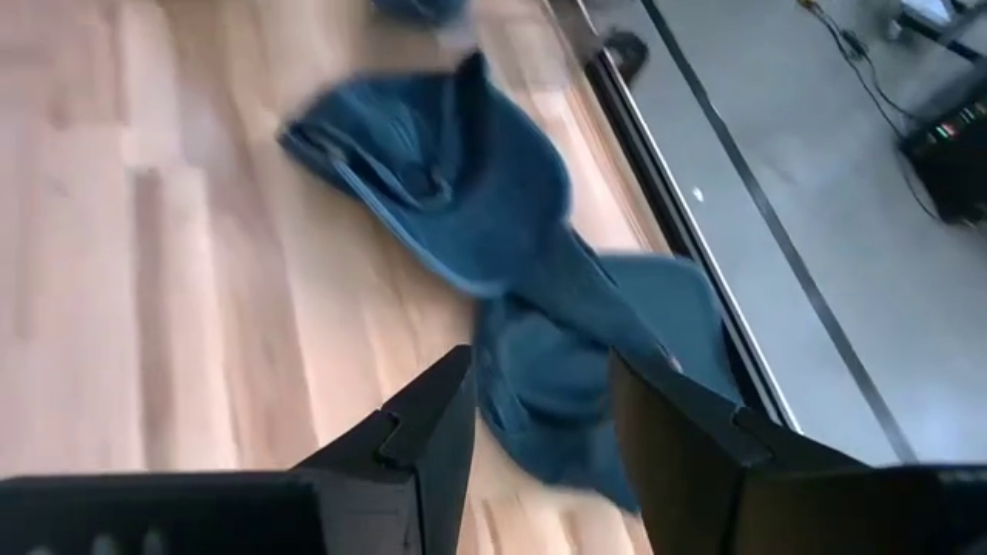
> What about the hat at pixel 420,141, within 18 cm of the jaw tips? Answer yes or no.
No.
